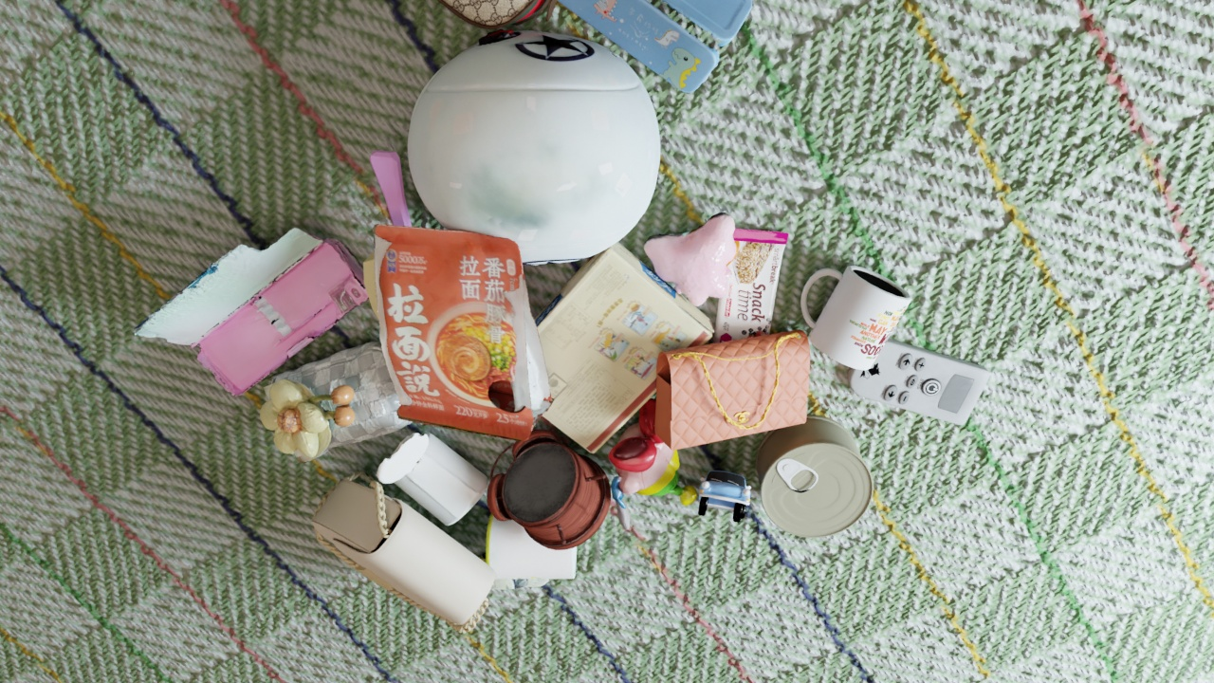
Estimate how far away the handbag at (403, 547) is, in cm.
103.4
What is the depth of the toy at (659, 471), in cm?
102.7
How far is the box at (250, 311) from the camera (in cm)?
98.4
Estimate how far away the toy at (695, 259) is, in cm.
94.4
